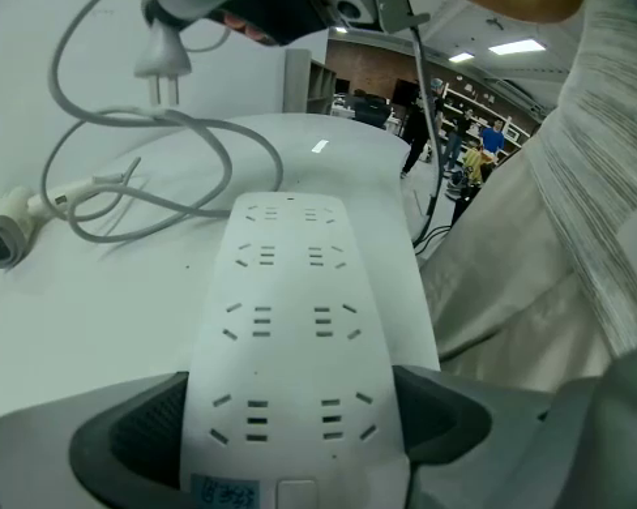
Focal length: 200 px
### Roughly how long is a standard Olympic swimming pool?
50 metres

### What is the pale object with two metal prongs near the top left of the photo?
It is an electrical plug.

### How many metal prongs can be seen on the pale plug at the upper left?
Two prongs can be seen on the plug.

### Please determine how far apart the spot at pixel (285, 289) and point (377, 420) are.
The distance is about 7.7 centimetres.

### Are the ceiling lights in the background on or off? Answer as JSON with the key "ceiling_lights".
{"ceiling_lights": "on"}

